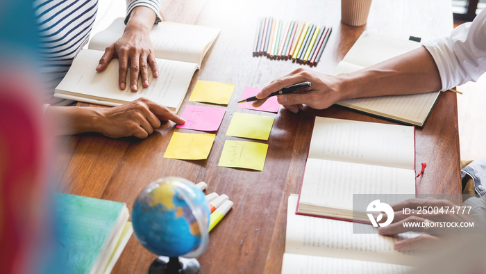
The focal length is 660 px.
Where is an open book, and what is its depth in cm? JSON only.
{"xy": [169, 62], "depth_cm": 115.5}
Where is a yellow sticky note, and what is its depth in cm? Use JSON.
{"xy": [189, 146], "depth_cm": 100.5}
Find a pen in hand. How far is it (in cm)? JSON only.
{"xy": [280, 91], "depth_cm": 104.0}
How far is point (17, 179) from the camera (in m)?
0.57
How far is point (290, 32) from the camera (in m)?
1.23
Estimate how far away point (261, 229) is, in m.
0.89
